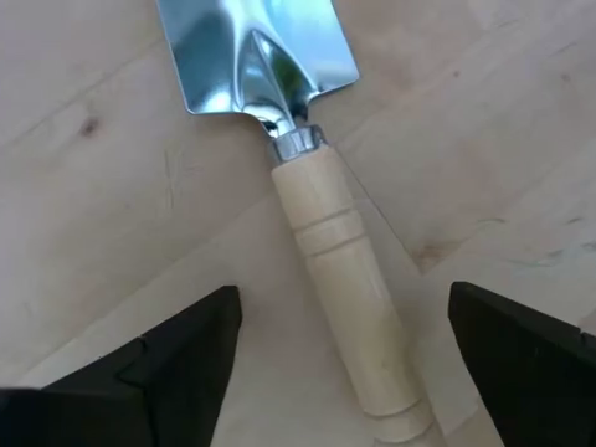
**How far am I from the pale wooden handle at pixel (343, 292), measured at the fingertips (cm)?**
Roughly 1.5 centimeters.

